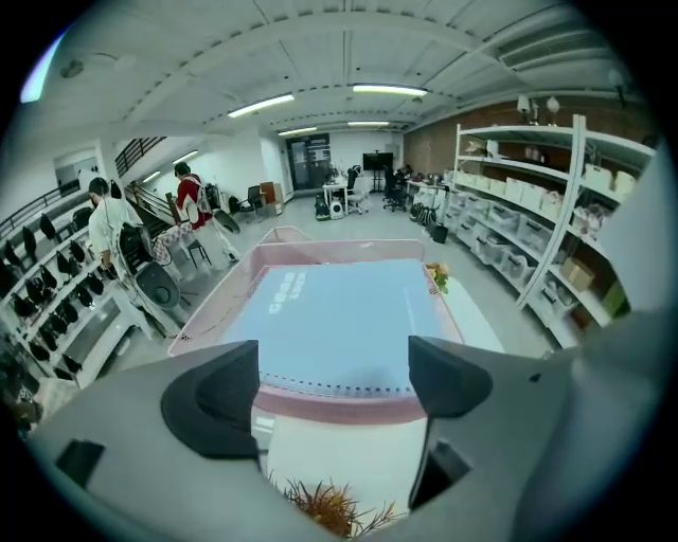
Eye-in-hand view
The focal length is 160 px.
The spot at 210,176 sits 13.7 ft from the camera.
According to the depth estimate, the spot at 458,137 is 6.4 ft from the camera.
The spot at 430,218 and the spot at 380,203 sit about 8.1 ft from each other.
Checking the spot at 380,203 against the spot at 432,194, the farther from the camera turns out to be the spot at 380,203.
